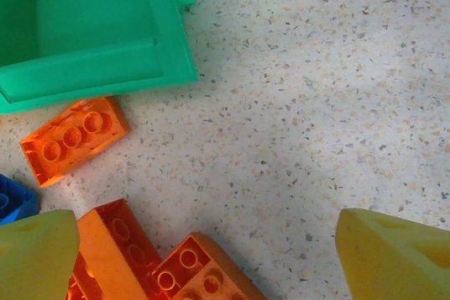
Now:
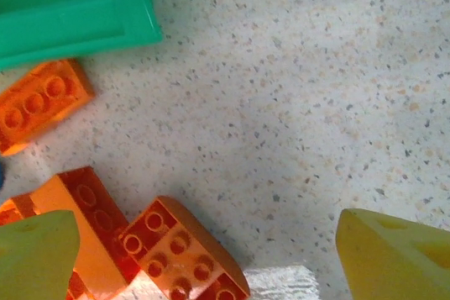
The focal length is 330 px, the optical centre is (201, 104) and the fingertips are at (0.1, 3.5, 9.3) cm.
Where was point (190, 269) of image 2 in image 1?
out of view
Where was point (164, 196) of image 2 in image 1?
[197, 232]
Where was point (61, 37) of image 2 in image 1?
[103, 77]
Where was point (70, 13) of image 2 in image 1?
[113, 56]
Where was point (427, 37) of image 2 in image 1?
out of view
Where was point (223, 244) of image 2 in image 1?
[255, 283]
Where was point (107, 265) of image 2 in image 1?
out of view
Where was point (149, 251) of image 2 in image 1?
[183, 288]
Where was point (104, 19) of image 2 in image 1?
[145, 62]
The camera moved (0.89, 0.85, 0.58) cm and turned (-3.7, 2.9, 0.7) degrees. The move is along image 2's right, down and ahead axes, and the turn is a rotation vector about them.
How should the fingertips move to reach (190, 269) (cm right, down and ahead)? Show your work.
Same point in image 1: out of view, so can't triangulate
Depth by eye ≈ 15.6 cm
Right of the camera = (x − centre x) × depth / focal length = (190 − 201) × 15.6 / 330 = -0.5 cm
Down from the camera = (y − centre y) × depth / focal length = (269 − 104) × 15.6 / 330 = 7.8 cm
Offset = (right, down, depth) − fingertips = (-0.5, 7.8, 15.6) − (0.1, 3.5, 9.3) = (-0.6, 4.3, 6.3) cm
Would the fingertips close on that exact spot? no
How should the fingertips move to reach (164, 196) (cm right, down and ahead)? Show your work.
Same point in image 1: (197, 232)
Lens distortion: small
With the camera's turn undone = (197, 232) rotated by (3.7, -2.9, -0.7) degrees = (182, 208)
Disparity in x = 182 − 164 = 18 px
Pixels from centre = 182 − 201 = -19 px
Depth = (focal length × move right − pixels from centre × move ahead) / disparity = (330 × 0.89 − (-19) × 0.58) / 18 = (293.7 − (-11.02)) / 18 = 304.72 / 18 = 16.9 cm
Right of the camera = (x − centre x) × depth / focal length = (164 − 201) × 16.9 / 330 = -1.9 cm
Down from the camera = (y − centre y) × depth / focal length = (196 − 104) × 16.9 / 330 = 4.7 cm
Offset = (right, down, depth) − fingertips = (-1.9, 4.7, 16.9) − (0.1, 3.5, 9.3) = (-2.0, 1.2, 7.6) cm
Would the fingertips close on that exact spot? no
